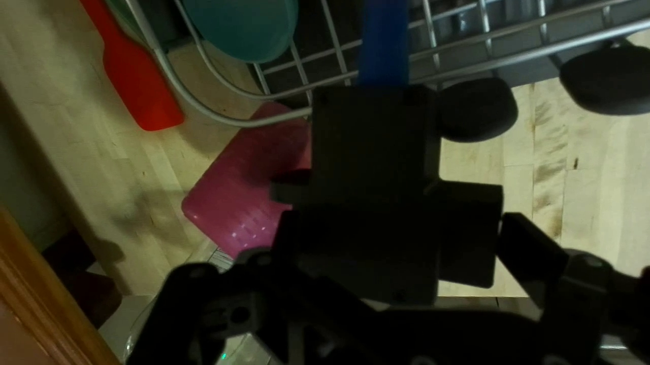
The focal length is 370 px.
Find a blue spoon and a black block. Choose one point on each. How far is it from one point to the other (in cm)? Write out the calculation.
Blue spoon: at (384, 42), depth ≈ 16.6 cm
Black block: at (372, 147), depth ≈ 14.6 cm
Gap in the image plane ≈ 4.9 cm
Depth gap = 16.6 - 14.6 = 2.0 cm
Distance = √(gap in the image plane² + depth gap²) = √(4.9² + 2.0²) = 5.3 cm
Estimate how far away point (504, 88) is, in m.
0.19
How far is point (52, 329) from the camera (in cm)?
33.6
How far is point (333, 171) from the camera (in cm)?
15.2
